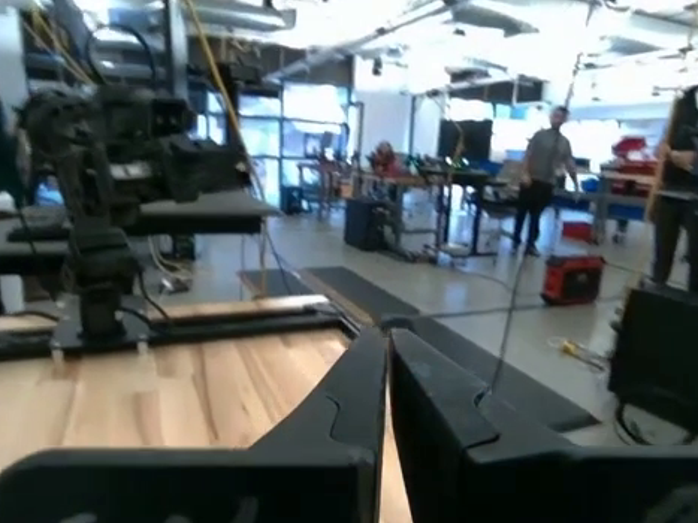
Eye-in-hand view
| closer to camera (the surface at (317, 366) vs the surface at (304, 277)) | surface at (317, 366) |
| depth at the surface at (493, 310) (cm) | 369 |
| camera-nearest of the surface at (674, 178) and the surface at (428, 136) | surface at (674, 178) |
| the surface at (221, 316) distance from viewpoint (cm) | 82 |
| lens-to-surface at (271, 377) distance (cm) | 64 |
